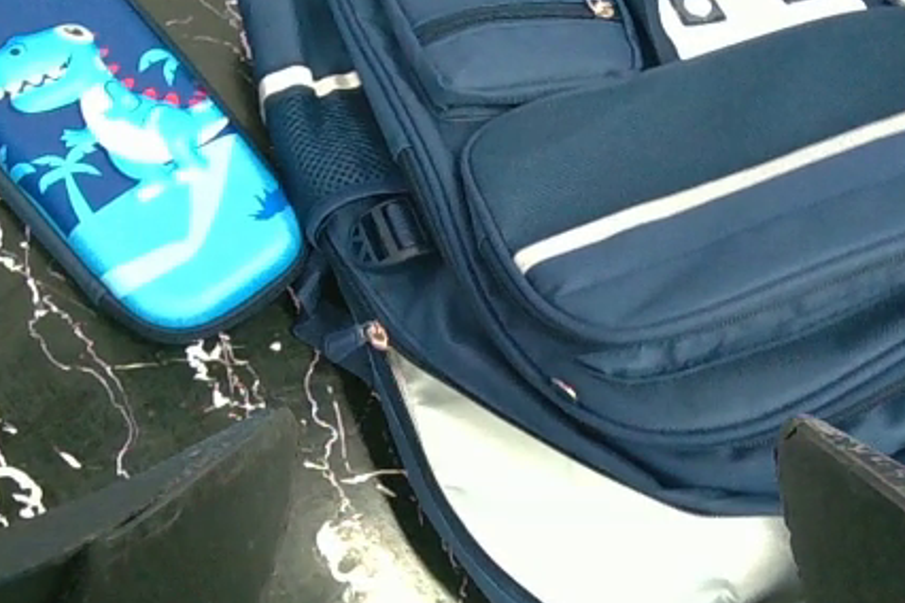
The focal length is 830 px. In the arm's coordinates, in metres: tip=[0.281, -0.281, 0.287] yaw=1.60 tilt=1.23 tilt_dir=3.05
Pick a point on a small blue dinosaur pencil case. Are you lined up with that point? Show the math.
Small blue dinosaur pencil case: pixel (107, 126)
Where the gripper would land, going straight down: (341, 547)
Offset right in the image ≈ -0.126 m
Offset up in the image ≈ 0.174 m
Image right, in the arm's axes = (cos(yaw), sin(yaw)) = (cos(1.60), sin(1.60)) = (-0.029, 1.000)
Image up, in the arm's axes = (-sin(yaw), cos(yaw)) = (-1.000, -0.029)
Move = offset right × image right + offset up × image up = -0.126 × (-0.029, 1.000) + 0.174 × (-1.000, -0.029) = (-0.170, -0.131) m
Goal = tip + move = (0.281, -0.281) + (-0.170, -0.131) = (0.111, -0.412) m
Distance to move = √((-0.170)² + (-0.131)²) = 0.215 m
Lined up (within 0.02 m)? 0.215 ≥ 0.02, so no
